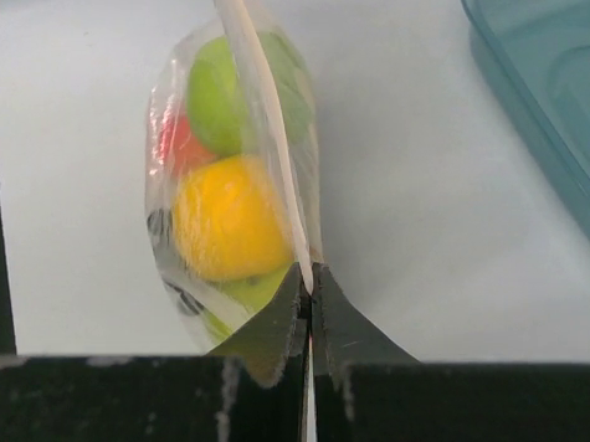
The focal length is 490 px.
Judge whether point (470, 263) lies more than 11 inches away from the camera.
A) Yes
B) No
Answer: A
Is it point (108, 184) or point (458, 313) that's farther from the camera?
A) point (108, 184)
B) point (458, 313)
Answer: A
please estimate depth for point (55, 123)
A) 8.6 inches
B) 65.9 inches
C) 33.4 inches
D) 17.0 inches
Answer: D
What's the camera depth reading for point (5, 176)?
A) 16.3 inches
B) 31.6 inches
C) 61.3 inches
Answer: A
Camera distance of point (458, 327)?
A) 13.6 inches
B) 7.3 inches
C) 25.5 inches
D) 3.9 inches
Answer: A
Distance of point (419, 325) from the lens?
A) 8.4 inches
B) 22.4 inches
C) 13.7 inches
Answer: C
